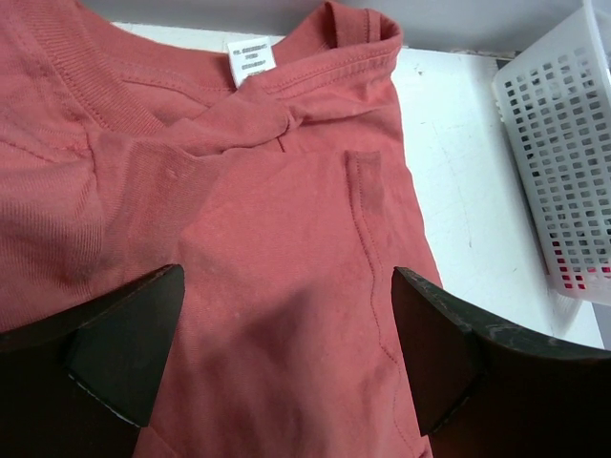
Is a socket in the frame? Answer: No.
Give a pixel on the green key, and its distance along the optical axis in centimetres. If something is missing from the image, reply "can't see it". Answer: can't see it
